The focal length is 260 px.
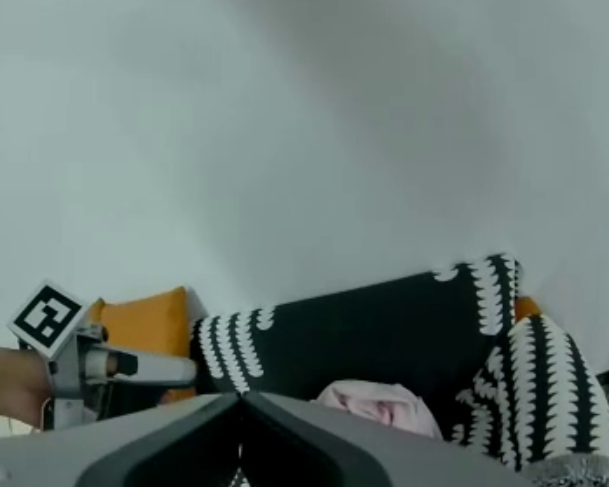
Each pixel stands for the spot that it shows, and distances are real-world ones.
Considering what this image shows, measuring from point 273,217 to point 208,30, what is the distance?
0.383 metres

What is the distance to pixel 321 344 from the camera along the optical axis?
0.607m

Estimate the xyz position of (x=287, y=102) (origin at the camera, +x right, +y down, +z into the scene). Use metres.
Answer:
(-0.023, -0.250, 0.444)

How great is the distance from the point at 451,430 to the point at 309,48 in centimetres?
85.0

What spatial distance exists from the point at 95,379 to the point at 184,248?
469 mm

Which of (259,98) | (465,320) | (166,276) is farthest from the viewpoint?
(166,276)

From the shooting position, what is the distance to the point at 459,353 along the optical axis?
0.533 metres

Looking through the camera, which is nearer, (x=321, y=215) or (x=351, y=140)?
(x=351, y=140)

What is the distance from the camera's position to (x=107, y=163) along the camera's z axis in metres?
0.547

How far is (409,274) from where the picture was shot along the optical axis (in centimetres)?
55.6

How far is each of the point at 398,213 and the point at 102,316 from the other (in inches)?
41.19

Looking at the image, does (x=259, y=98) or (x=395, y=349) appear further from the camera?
(x=395, y=349)

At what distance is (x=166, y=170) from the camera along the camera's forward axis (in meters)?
0.536

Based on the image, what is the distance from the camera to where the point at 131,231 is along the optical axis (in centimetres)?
63.5

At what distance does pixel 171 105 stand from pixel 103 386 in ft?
1.697

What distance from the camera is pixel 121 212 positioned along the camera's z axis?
2.007 feet

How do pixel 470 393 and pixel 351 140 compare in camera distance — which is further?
pixel 470 393

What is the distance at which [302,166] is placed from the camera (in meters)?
0.494

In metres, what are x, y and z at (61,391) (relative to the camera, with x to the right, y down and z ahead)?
(-0.218, 0.137, 0.154)

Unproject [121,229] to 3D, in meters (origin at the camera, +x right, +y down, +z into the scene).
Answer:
(-0.521, -0.050, 0.641)

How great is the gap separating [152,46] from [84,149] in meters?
0.345

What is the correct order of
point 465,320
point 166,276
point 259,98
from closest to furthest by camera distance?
point 259,98
point 465,320
point 166,276

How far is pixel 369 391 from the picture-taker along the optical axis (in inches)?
20.85
